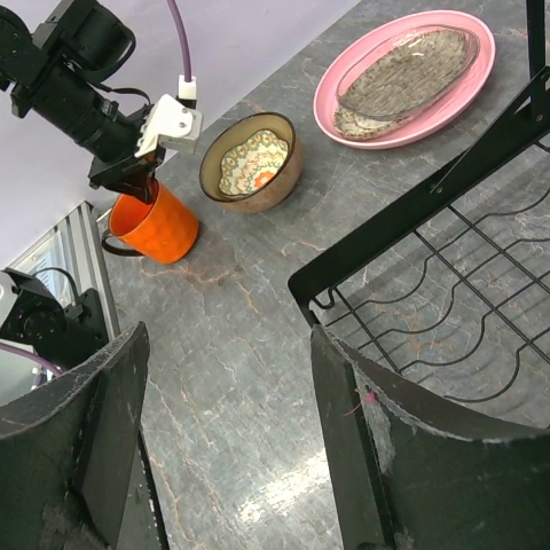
- Hit the orange mug sideways toward the nearest side edge of the frame. Which way is that, right or left?
A: right B: left
- B
- For 'the gripper does not have the orange mug on its ___ side' to be inaccurate in the camera view, which word goes in the blank, left or right?
A: left B: right
- A
